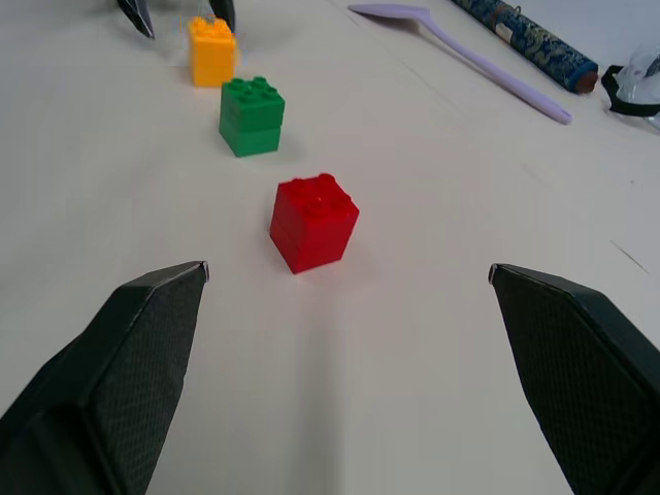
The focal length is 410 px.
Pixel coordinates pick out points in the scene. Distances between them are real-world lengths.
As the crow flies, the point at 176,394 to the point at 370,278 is 16.1 cm.
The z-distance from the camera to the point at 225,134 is 28.1 cm.
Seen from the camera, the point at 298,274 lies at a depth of 22.1 cm.
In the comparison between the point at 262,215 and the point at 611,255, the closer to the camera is the point at 262,215.
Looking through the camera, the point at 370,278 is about 23.1 cm away.
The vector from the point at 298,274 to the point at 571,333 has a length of 16.2 cm.
